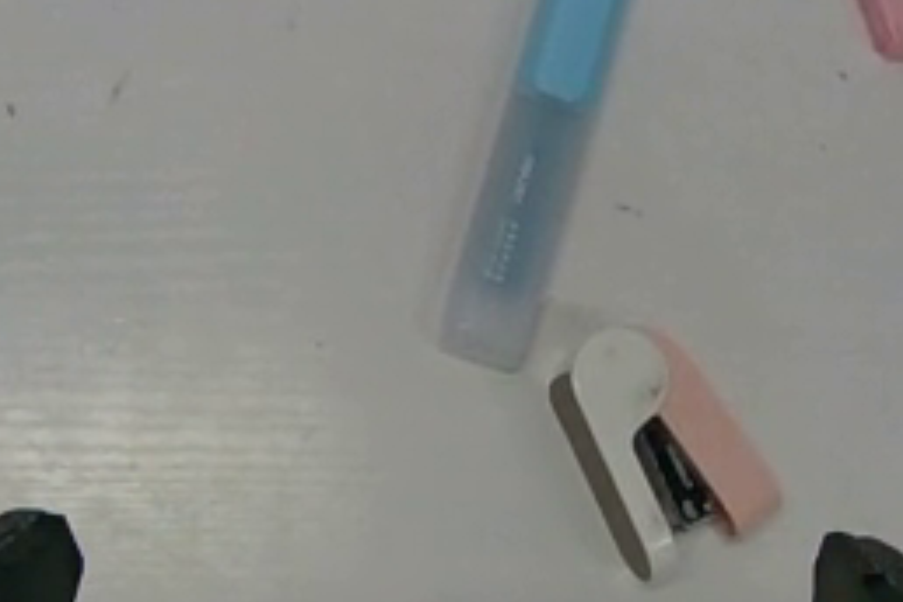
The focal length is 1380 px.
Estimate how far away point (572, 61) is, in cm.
37.0
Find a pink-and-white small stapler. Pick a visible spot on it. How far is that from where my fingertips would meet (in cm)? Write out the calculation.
Where the fingertips would meet: pixel (433, 555), depth ~ 14.9 cm
Pink-and-white small stapler: pixel (666, 456), depth ~ 35.4 cm
Ahead = object depth - fingertip depth = 35.4 - 14.9 = 20.5 cm
Right of the fingertips ~ 5.1 cm
Down from the fingertips ~ -0.2 cm
Straight-line distance = sqrt(ahead**2 + right**2 + down**2) = sqrt(20.5**2 + 5.1**2 + (-0.2)**2) = 21.1 cm
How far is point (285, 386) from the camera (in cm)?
36.2
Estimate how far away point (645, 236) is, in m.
0.383
